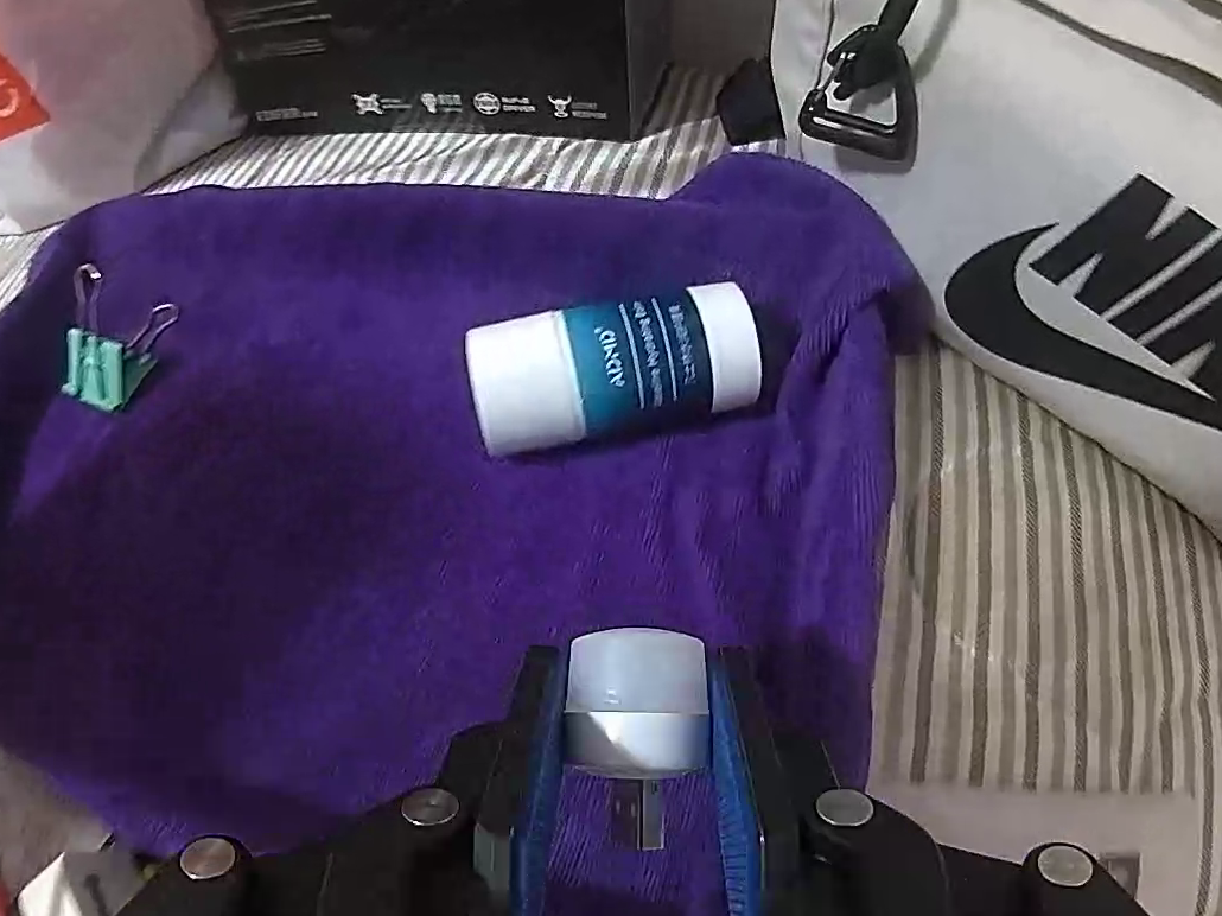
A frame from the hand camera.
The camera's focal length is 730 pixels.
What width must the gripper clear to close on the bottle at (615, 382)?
0.036m.
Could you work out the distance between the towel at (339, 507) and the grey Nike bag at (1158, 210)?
0.236m.
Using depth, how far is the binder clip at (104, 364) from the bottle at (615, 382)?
0.197m.
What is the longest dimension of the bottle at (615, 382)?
0.077m.
